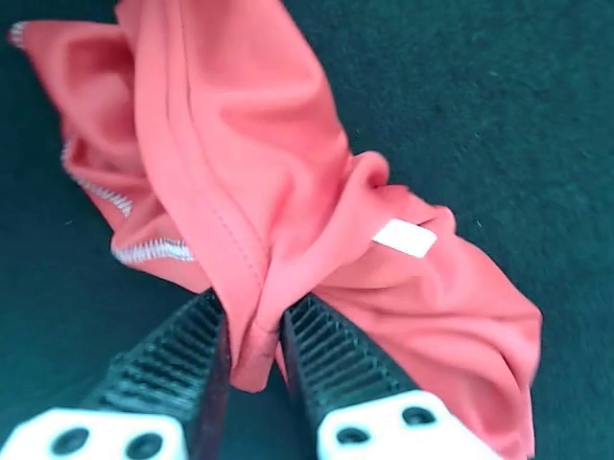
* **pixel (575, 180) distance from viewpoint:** 20.0 centimeters.
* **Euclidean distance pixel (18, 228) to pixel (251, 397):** 13.5 centimeters.
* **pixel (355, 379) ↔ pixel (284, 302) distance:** 3.6 centimeters.
